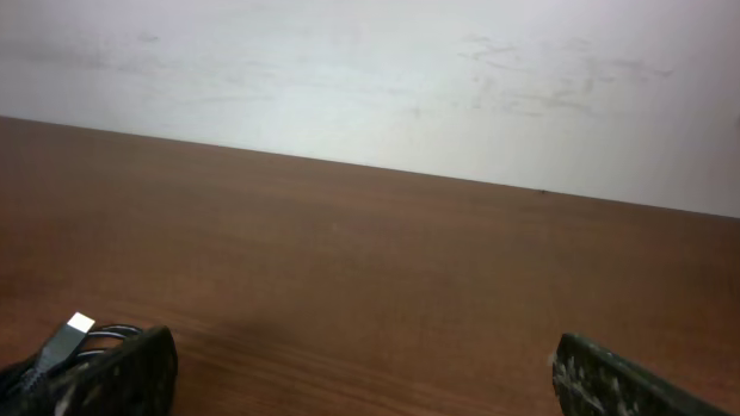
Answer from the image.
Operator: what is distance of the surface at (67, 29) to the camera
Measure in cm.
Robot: 66.0
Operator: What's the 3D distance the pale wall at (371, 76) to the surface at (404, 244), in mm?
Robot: 276
